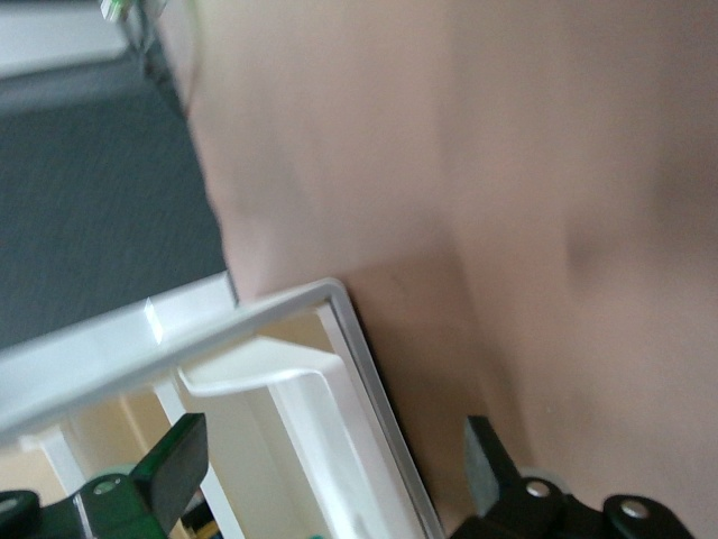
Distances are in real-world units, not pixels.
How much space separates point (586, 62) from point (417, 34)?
3.43 inches

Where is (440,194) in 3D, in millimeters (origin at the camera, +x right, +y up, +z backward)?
(41, 42, -231)

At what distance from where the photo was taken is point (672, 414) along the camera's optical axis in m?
0.16

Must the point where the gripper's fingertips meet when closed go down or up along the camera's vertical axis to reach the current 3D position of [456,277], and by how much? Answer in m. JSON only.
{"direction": "up", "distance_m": 0.060}

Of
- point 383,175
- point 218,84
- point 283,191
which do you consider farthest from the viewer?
point 218,84

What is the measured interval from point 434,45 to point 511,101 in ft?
0.16

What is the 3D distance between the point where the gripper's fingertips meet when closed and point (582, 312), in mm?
114

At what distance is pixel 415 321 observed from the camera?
11.77 inches

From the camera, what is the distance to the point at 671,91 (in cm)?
12.8

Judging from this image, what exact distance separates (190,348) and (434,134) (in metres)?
0.22

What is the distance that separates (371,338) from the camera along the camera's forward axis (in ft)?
1.21

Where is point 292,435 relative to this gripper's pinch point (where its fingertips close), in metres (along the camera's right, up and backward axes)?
(-0.046, -0.066, -0.182)

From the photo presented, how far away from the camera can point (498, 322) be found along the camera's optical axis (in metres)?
0.23

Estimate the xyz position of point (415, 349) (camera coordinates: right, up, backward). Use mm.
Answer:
(38, -54, -313)

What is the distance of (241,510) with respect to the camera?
1.032 feet

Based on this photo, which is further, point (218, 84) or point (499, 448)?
point (218, 84)

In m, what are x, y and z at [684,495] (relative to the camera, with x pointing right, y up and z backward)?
(0.128, -0.088, -0.172)

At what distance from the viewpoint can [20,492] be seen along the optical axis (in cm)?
10.3

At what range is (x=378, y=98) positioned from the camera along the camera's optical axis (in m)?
0.24

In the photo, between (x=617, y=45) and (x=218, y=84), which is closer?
(x=617, y=45)

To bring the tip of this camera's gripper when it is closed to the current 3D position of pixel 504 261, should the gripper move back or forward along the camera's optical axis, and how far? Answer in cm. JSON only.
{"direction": "forward", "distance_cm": 4.5}

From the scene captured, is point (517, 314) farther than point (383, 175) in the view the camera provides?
No

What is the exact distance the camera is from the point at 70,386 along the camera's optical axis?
30.1 cm

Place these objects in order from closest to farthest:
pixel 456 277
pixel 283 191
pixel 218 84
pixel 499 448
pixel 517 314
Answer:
pixel 499 448
pixel 517 314
pixel 456 277
pixel 283 191
pixel 218 84

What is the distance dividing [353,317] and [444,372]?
0.10 m

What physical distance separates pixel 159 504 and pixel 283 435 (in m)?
0.23

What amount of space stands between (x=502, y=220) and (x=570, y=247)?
35 mm
